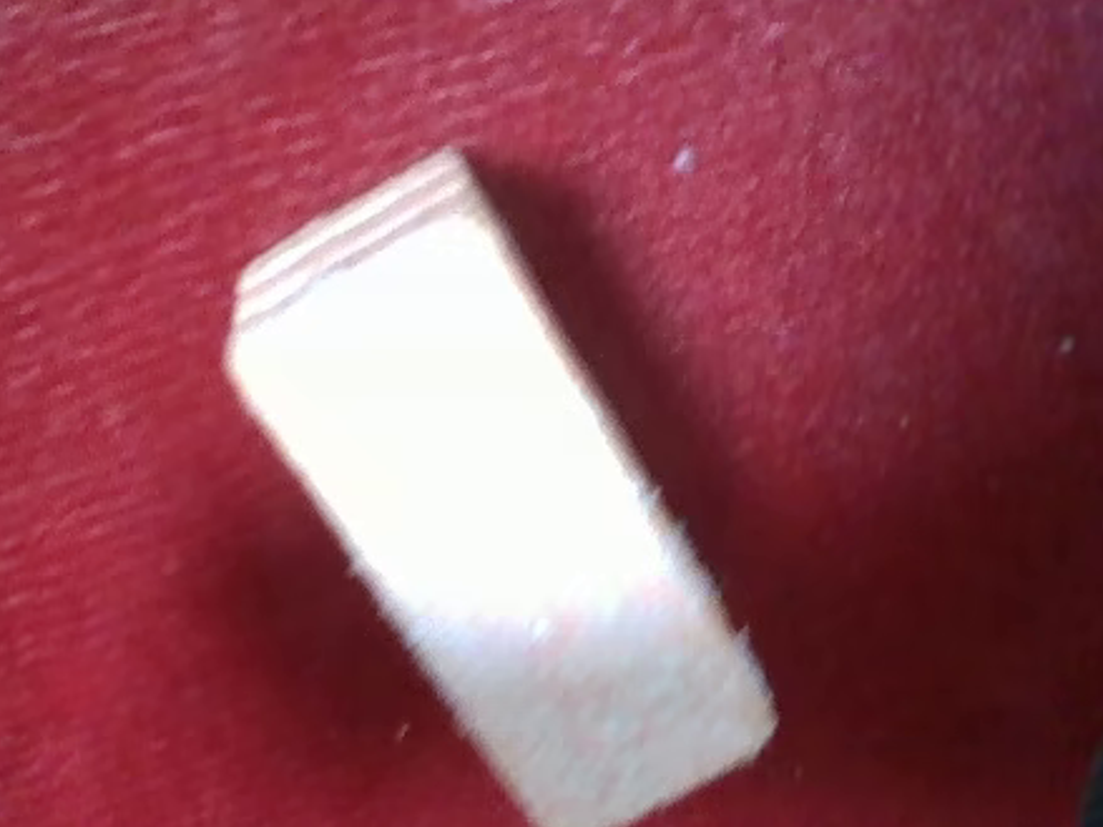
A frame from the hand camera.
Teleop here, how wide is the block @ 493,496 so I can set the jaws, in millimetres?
around 28mm
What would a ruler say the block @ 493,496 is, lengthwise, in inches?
around 2.7in
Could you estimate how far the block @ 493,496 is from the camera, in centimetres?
around 14.3cm
